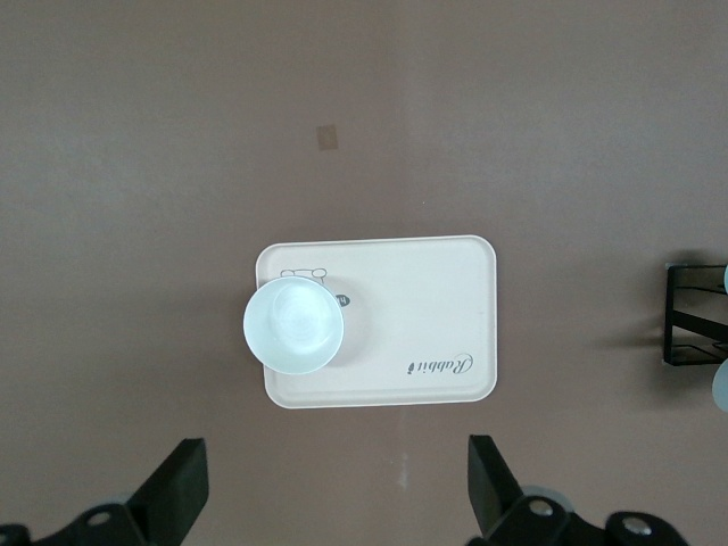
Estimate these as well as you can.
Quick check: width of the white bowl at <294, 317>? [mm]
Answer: 118 millimetres
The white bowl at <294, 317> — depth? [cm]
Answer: 56.2 centimetres
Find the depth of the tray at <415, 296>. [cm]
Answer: 57.2 centimetres
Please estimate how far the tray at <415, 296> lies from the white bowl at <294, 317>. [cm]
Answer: 15.9 centimetres
